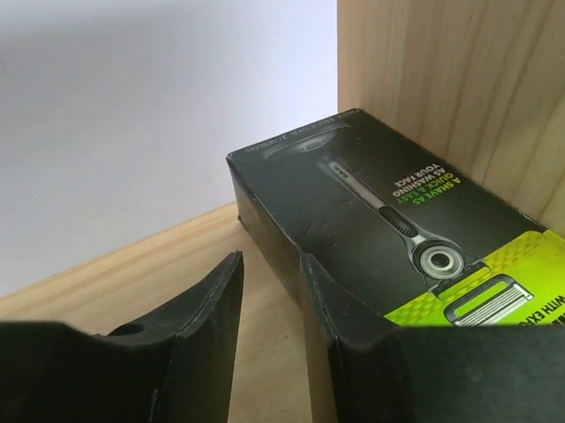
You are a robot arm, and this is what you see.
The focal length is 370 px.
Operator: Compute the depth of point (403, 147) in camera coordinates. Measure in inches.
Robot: Approx. 7.9 inches
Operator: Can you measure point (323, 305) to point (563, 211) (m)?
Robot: Approx. 0.121 meters
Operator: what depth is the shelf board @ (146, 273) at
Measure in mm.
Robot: Approx. 220 millimeters
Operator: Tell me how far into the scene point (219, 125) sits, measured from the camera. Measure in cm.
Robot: Approx. 34.5 centimeters
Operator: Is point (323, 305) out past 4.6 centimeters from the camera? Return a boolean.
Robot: True
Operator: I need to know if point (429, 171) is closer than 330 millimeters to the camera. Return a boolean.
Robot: True
